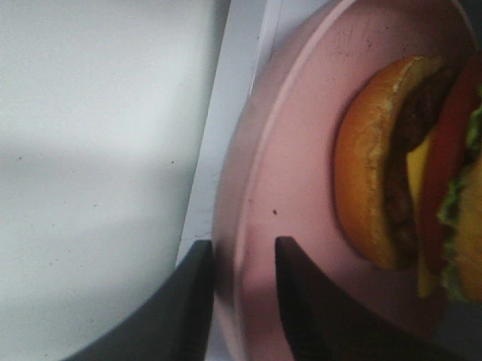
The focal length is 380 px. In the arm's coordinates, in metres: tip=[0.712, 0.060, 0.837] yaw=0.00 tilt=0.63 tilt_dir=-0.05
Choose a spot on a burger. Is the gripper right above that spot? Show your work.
Burger: pixel (392, 158)
Going straight down, the gripper lands at: (136, 177)
Error right in the picture ≈ 0.090 m
Error up in the picture ≈ 0.014 m
Picture right, in the arm's axes = (cos(yaw), sin(yaw)) = (cos(0.00), sin(0.00)) = (1.000, 0.000)
Picture up, in the arm's axes = (-sin(yaw), cos(yaw)) = (0.000, 1.000)
Move = error right × picture right + error up × picture up = 0.090 × (1.000, 0.000) + 0.014 × (0.000, 1.000) = (0.090, 0.014) m
New position = tip + move = (0.712, 0.060) + (0.090, 0.014) = (0.802, 0.074) m
Distance to move = √(0.090² + 0.014²) = 0.091 m
Lined up (within 0.02 m)? 0.091 ≥ 0.02, so no
